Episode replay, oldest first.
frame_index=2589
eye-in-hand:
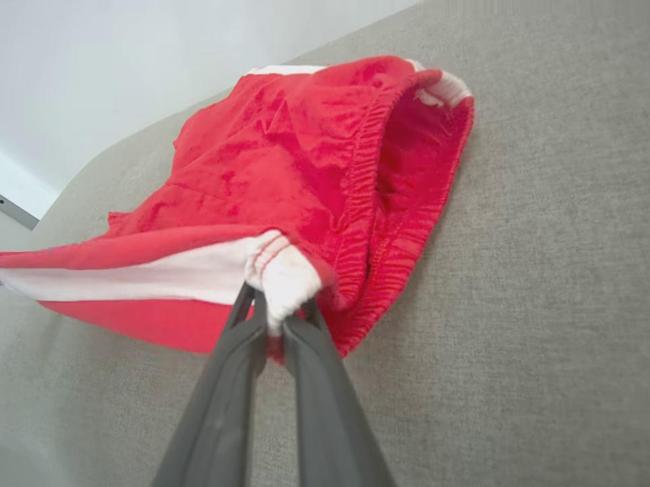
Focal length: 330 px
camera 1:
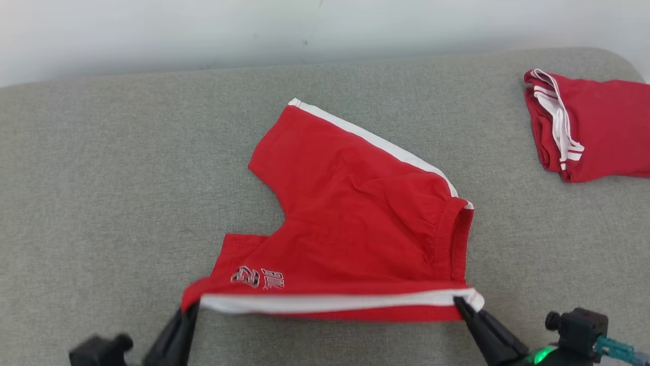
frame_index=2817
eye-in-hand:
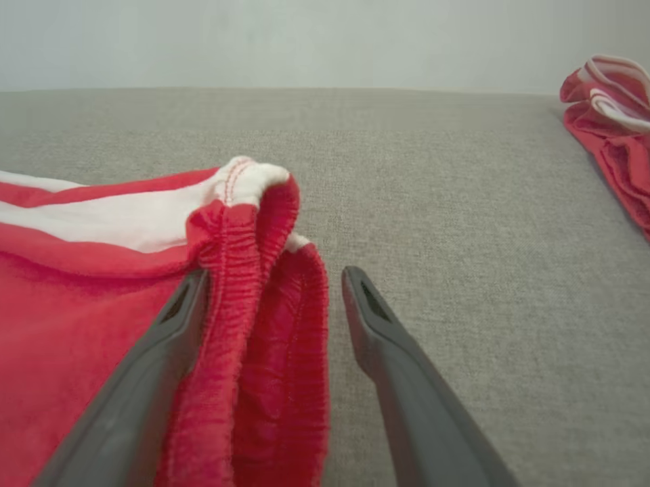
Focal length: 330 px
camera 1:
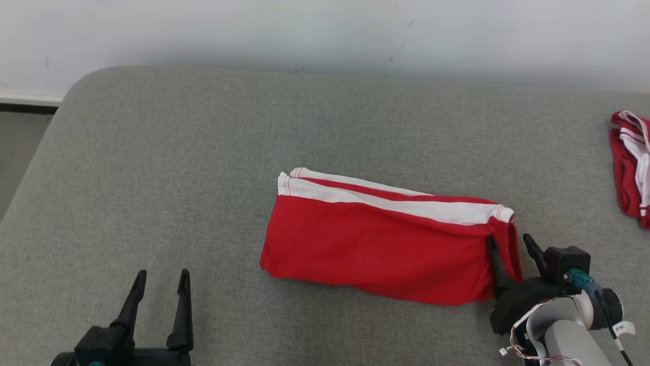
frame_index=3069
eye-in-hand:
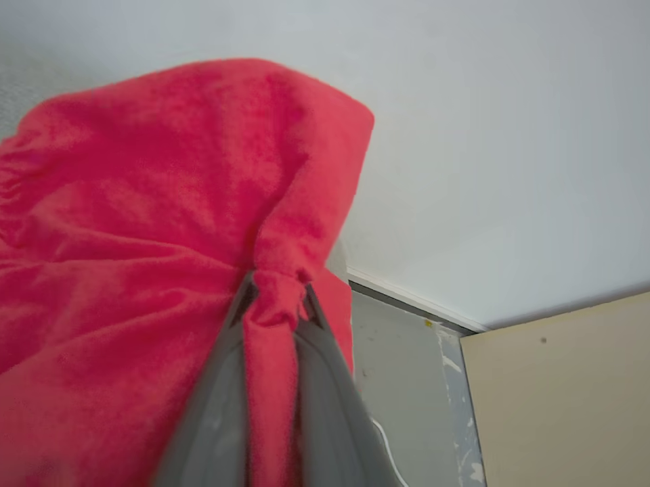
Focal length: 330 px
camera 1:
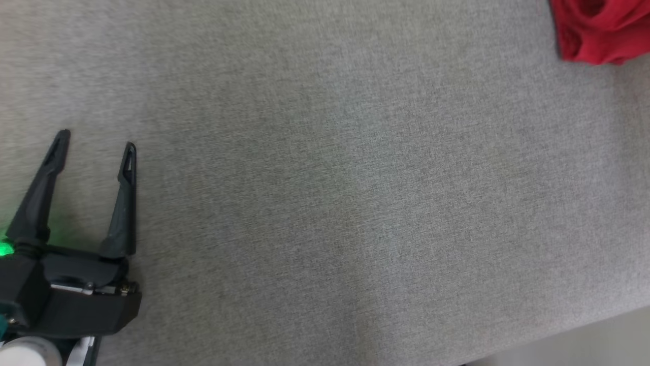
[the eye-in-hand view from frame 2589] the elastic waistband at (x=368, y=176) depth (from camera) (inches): 6.7
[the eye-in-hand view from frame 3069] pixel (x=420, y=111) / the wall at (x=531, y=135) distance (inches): 5.5
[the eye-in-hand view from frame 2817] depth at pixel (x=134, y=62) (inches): 18.4
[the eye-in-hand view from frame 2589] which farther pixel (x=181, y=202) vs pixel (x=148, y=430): pixel (x=181, y=202)
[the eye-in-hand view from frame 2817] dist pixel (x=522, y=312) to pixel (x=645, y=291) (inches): 2.4
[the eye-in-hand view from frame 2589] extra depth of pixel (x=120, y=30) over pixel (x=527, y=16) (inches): 14.2
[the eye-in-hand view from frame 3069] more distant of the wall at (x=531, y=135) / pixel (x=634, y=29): wall at (x=531, y=135)
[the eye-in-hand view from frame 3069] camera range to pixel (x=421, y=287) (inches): 26.8
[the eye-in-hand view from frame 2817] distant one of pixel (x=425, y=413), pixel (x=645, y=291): pixel (x=645, y=291)
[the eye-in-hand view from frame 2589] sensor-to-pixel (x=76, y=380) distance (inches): 9.3
